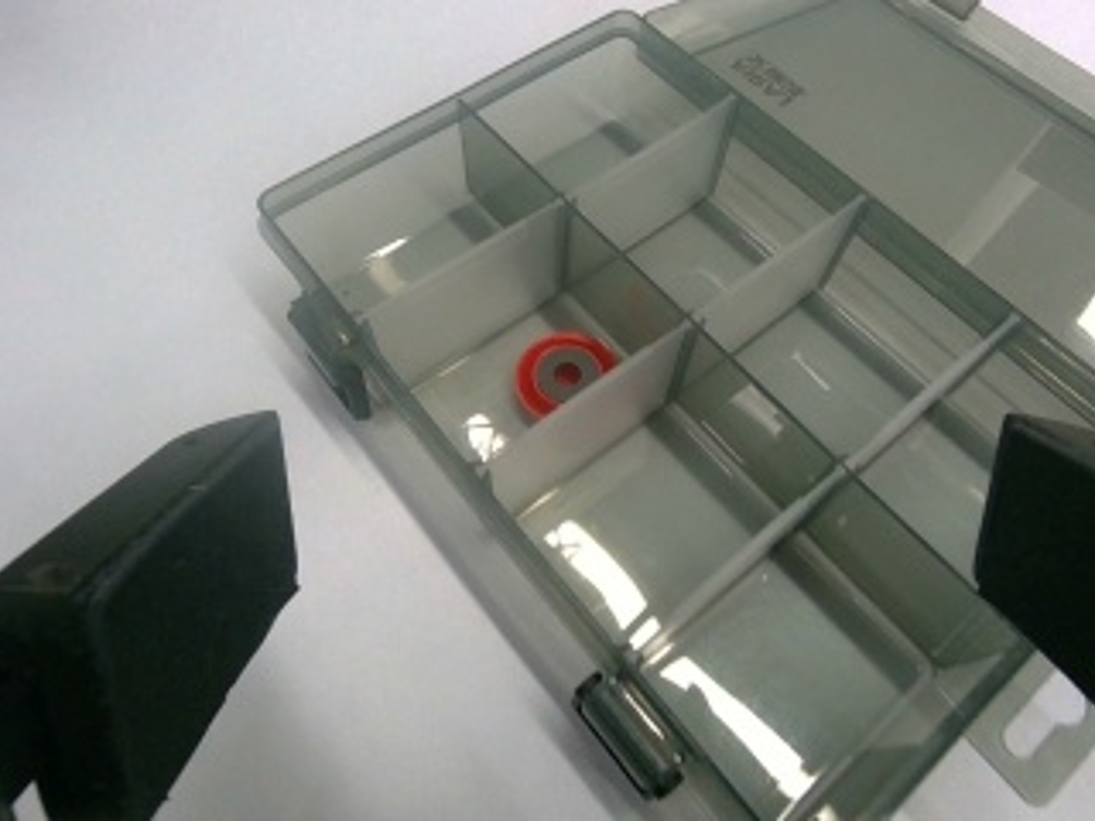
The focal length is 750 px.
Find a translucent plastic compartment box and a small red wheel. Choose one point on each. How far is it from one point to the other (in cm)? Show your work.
Translucent plastic compartment box: pixel (641, 179), depth ~ 20.8 cm
Small red wheel: pixel (566, 360), depth ~ 21.1 cm
Difference across the image ~ 5.5 cm
Depth difference = 21.1 - 20.8 = 0.3 cm
Straight-line distance = sqrt(difference across the image**2 + depth difference**2) = sqrt(5.5**2 + 0.3**2) = 5.5 cm
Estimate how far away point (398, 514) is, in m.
0.196
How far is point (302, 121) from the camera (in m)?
0.260
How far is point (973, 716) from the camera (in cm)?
13.6
